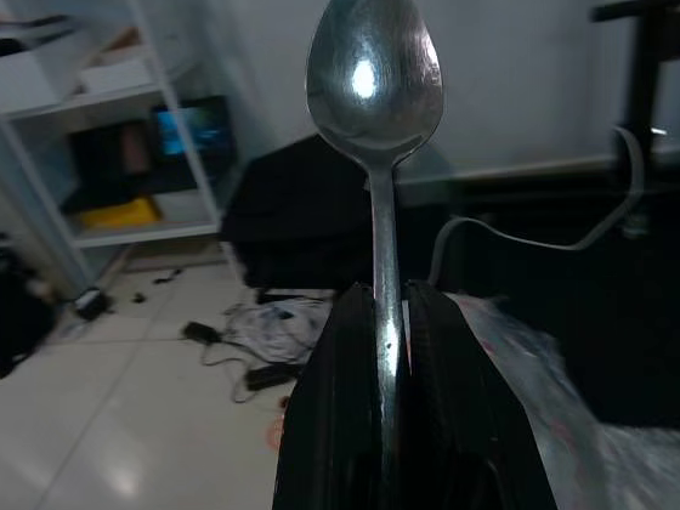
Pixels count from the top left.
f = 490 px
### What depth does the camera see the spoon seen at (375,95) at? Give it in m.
Depth: 0.128 metres.

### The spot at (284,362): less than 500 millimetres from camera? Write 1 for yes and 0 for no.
0

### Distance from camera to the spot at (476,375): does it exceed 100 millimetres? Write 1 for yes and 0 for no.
0

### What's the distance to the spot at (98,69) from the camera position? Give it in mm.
1110 millimetres.

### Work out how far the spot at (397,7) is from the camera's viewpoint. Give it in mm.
About 132 millimetres.

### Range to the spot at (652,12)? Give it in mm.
924 millimetres or so.

